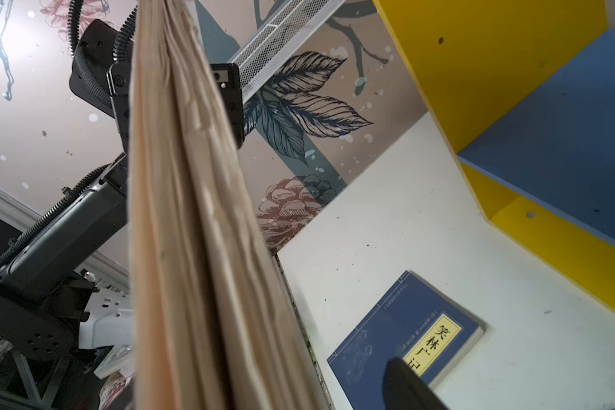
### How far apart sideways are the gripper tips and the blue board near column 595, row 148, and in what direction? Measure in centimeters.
My estimate is 28.9 cm to the right.

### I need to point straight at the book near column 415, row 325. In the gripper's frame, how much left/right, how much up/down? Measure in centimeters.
It's 19.6 cm to the right and 24.4 cm down in the gripper's frame.

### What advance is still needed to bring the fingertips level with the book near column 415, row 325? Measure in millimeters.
Approx. 233 mm.

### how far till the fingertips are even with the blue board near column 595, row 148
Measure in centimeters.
19.4 cm more.

